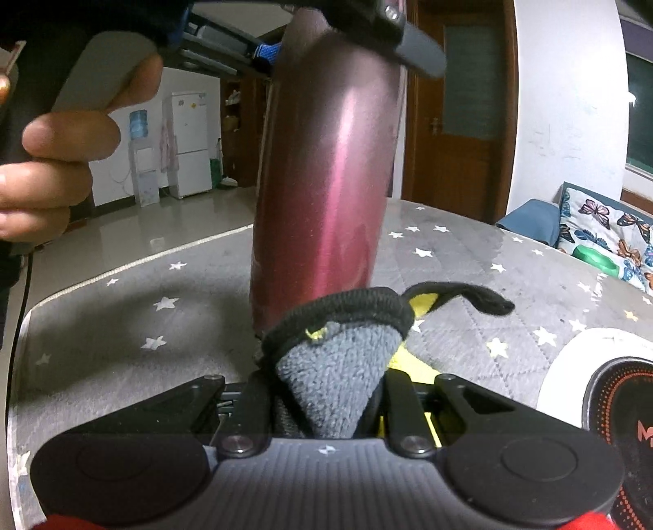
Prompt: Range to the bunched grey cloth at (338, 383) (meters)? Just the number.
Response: 0.080

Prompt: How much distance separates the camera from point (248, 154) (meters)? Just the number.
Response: 3.375

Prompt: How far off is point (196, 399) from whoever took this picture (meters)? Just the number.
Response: 0.073

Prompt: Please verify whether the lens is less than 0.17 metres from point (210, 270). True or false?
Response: False.

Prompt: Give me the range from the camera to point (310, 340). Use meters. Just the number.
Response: 0.082

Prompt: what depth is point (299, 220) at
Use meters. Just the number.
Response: 0.129

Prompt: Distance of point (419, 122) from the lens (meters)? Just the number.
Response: 1.962

